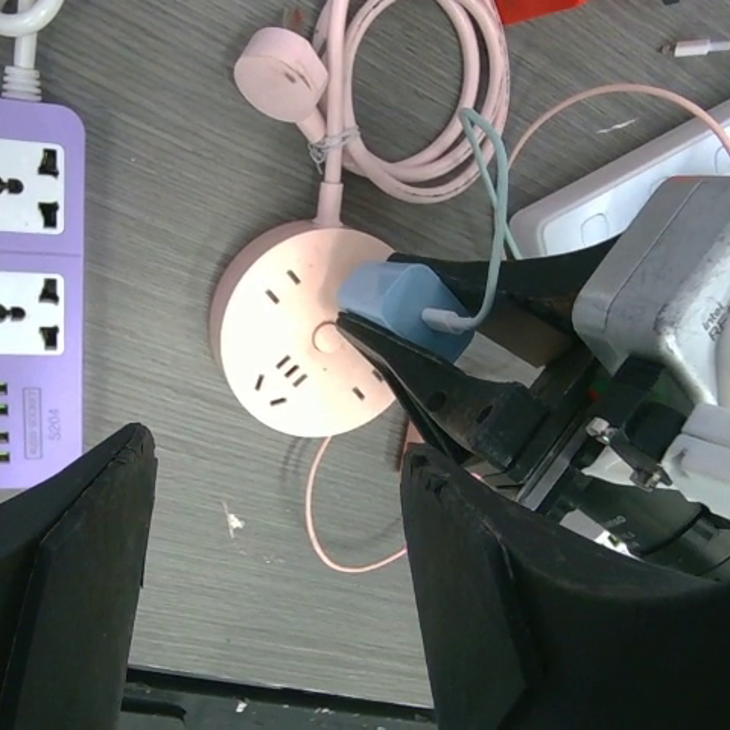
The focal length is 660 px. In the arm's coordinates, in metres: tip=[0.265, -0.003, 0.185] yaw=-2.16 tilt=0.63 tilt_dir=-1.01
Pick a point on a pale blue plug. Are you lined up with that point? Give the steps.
Pale blue plug: pixel (388, 289)
Where the gripper would land if lowered straight down: (177, 298)
Offset right in the image ~ 0.069 m
Offset up in the image ~ 0.016 m
Image right, in the arm's axes = (cos(yaw), sin(yaw)) = (cos(-2.16), sin(-2.16)) = (-0.556, -0.831)
Image up, in the arm's axes = (-sin(yaw), cos(yaw)) = (0.831, -0.556)
Move = offset right * image right + offset up * image up = 0.069 * (-0.556, -0.831) + 0.016 * (0.831, -0.556) = (-0.025, -0.066) m
Goal = tip + move = (0.265, -0.003) + (-0.025, -0.066) = (0.240, -0.069) m
Distance to move = sqrt((-0.025)**2 + (-0.066)**2) = 0.071 m
Lined up (within 0.02 m)? 0.071 >= 0.02, so no
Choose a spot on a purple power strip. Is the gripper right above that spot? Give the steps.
Purple power strip: pixel (15, 140)
Where the gripper would land if lowered straight down: (177, 298)
Offset right in the image ~ -0.061 m
Offset up in the image ~ 0.070 m
Image right, in the arm's axes = (cos(yaw), sin(yaw)) = (cos(-2.16), sin(-2.16)) = (-0.556, -0.831)
Image up, in the arm's axes = (-sin(yaw), cos(yaw)) = (0.831, -0.556)
Move = offset right * image right + offset up * image up = -0.061 * (-0.556, -0.831) + 0.070 * (0.831, -0.556) = (0.092, 0.012) m
Goal = tip + move = (0.265, -0.003) + (0.092, 0.012) = (0.357, 0.009) m
Distance to move = sqrt(0.092**2 + 0.012**2) = 0.093 m
Lined up (within 0.02 m)? 0.093 >= 0.02, so no
